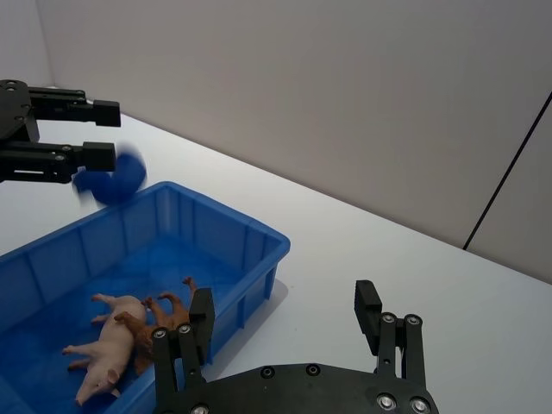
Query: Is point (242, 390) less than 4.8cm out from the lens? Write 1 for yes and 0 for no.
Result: 0
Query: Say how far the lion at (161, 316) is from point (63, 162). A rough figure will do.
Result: ~16cm.
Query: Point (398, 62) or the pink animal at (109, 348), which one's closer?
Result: The pink animal at (109, 348).
